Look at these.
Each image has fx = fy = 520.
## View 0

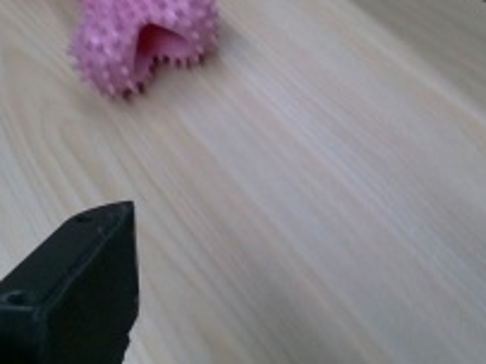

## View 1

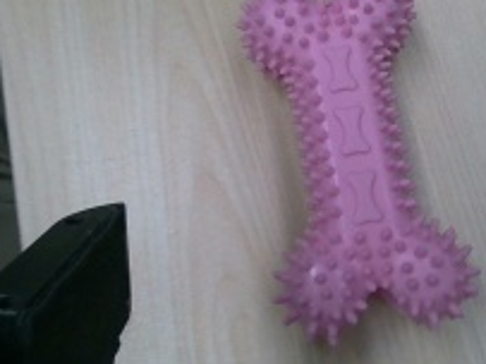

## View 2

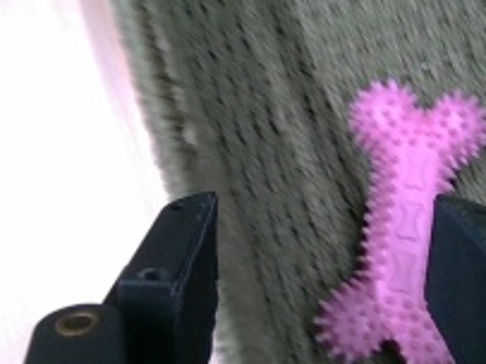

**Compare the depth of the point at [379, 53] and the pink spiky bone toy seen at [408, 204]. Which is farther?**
the point at [379, 53]

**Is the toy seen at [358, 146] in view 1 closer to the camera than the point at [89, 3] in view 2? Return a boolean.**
true

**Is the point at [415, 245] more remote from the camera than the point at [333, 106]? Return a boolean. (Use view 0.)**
false

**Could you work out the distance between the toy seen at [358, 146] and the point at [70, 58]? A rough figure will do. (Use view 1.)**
about 0.12 metres

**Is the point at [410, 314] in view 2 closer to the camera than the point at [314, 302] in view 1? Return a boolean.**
false

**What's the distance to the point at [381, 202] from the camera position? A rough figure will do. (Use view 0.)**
about 0.17 metres

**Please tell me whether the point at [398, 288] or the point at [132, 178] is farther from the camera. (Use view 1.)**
the point at [132, 178]

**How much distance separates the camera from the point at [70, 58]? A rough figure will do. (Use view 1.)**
about 0.21 metres

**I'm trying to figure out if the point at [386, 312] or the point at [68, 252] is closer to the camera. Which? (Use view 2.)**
the point at [386, 312]

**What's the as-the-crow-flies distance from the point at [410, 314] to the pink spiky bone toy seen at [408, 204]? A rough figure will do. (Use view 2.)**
about 0.04 metres

